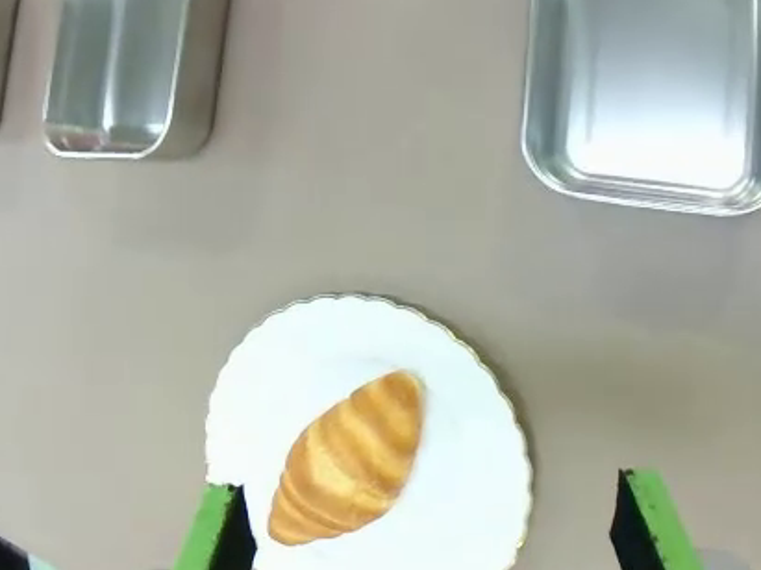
the container at (656, 58)-the bread at (347, 459) closer to camera = The container.
the bread at (347, 459) real width = 6.8 centimetres.
